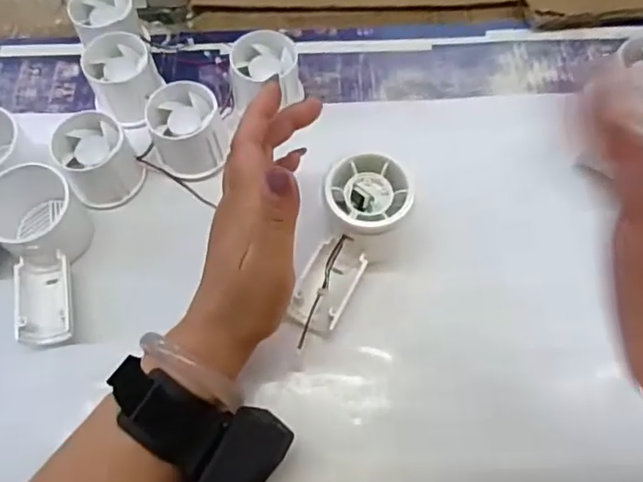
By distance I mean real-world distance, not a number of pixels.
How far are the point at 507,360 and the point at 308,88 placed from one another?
0.254m

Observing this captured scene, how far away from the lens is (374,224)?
351mm

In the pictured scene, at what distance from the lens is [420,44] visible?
19.03 inches

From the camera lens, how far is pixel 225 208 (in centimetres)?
31.4

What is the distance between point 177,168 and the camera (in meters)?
0.426

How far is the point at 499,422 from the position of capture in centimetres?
37.3

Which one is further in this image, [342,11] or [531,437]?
[342,11]

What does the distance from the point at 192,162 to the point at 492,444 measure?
0.285 metres

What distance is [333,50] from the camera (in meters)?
0.475

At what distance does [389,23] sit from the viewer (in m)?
0.499

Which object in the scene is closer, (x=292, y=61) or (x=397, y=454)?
(x=397, y=454)

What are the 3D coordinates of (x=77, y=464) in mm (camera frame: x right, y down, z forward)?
(-134, 123, 304)

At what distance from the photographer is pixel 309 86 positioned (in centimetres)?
45.9

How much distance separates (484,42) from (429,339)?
263mm

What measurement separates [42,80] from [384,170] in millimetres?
309

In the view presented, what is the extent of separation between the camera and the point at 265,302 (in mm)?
291

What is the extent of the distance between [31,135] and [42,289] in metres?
0.120

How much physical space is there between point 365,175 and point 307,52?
15.7 centimetres

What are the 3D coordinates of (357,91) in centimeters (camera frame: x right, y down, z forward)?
(2.9, -12.4, 46.5)

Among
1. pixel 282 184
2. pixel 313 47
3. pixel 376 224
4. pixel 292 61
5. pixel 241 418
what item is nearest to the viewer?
pixel 282 184

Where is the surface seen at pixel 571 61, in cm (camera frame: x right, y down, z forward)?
(20.4, -14.8, 47.5)

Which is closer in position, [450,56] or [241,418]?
[241,418]

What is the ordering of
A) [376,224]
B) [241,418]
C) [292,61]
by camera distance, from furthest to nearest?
1. [292,61]
2. [376,224]
3. [241,418]
